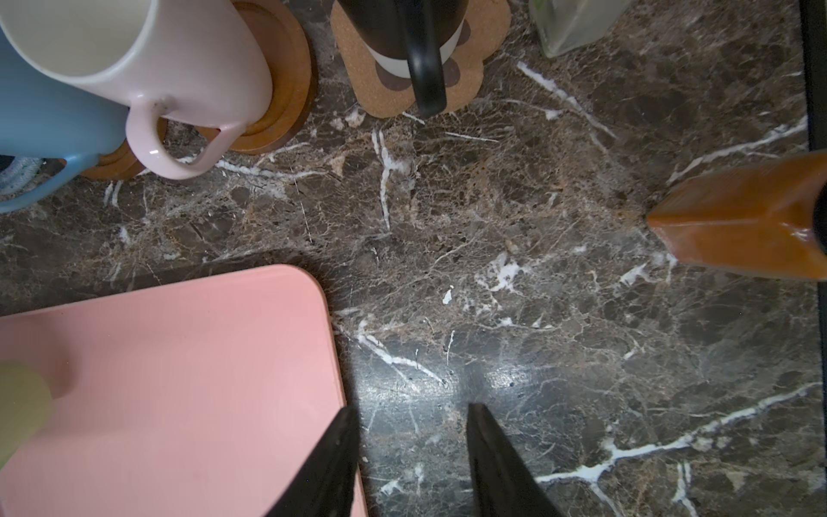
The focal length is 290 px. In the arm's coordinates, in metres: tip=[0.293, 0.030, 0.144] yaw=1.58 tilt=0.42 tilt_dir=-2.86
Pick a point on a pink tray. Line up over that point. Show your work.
Pink tray: pixel (191, 374)
Spot straight below the gripper: (430, 312)
Error right in the picture ≈ -0.209 m
Error up in the picture ≈ -0.055 m
Picture right, in the arm's axes = (cos(yaw), sin(yaw)) = (cos(1.58), sin(1.58)) = (-0.009, 1.000)
Picture up, in the arm's axes = (-sin(yaw), cos(yaw)) = (-1.000, -0.009)
Move = error right · picture right + error up · picture up = -0.209 · (-0.009, 1.000) + (-0.055) · (-1.000, -0.009) = (0.057, -0.209) m
New position = tip + move = (0.293, 0.030) + (0.057, -0.209) = (0.350, -0.179) m
Length of the move = √(0.057² + (-0.209)²) = 0.217 m
Lined up before the move (within 0.02 m)? 0.217 ≥ 0.02, so no
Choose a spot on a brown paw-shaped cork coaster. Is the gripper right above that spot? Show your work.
Brown paw-shaped cork coaster: pixel (383, 90)
Spot straight below the gripper: (430, 312)
Error right in the picture ≈ -0.034 m
Error up in the picture ≈ 0.155 m
Picture right, in the arm's axes = (cos(yaw), sin(yaw)) = (cos(1.58), sin(1.58)) = (-0.009, 1.000)
Picture up, in the arm's axes = (-sin(yaw), cos(yaw)) = (-1.000, -0.009)
Move = error right · picture right + error up · picture up = -0.034 · (-0.009, 1.000) + 0.155 · (-1.000, -0.009) = (-0.155, -0.035) m
New position = tip + move = (0.293, 0.030) + (-0.155, -0.035) = (0.138, -0.005) m
Length of the move = √((-0.155)² + (-0.035)²) = 0.159 m
Lined up (within 0.02 m)? 0.159 ≥ 0.02, so no
